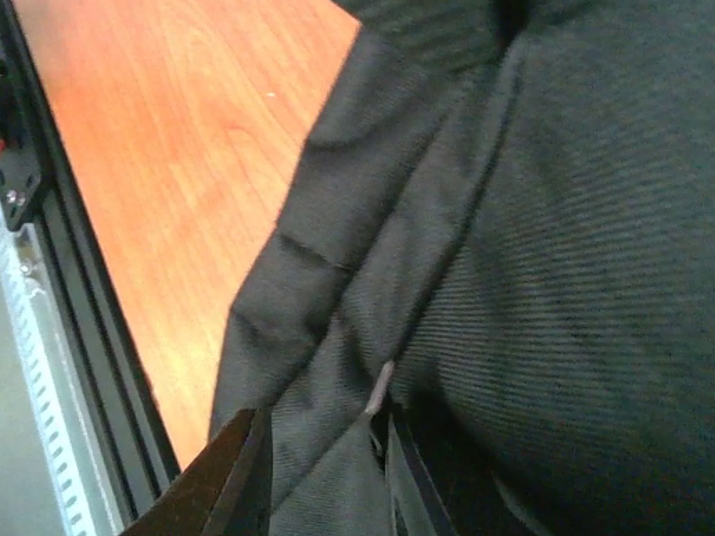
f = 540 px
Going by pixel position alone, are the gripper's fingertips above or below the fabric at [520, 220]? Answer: below
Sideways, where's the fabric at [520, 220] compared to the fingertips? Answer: 0.027 m right
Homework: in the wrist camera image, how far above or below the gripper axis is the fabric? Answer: 0.041 m up
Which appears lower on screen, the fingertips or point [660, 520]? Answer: point [660, 520]
